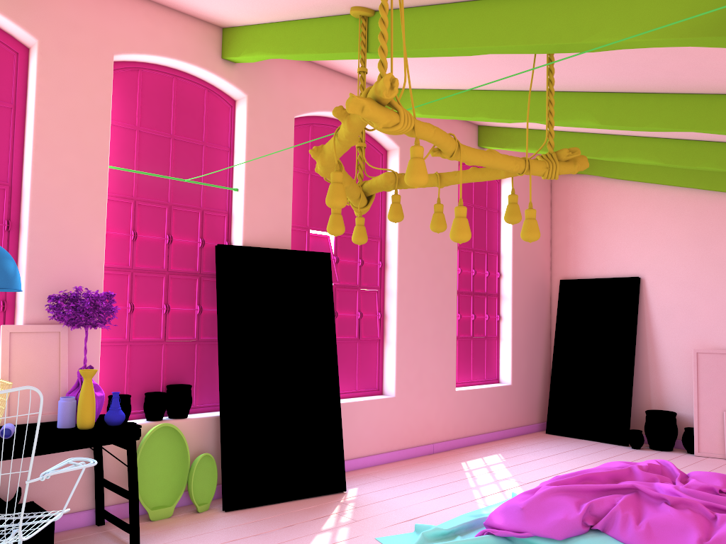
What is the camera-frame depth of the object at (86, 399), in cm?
413.3
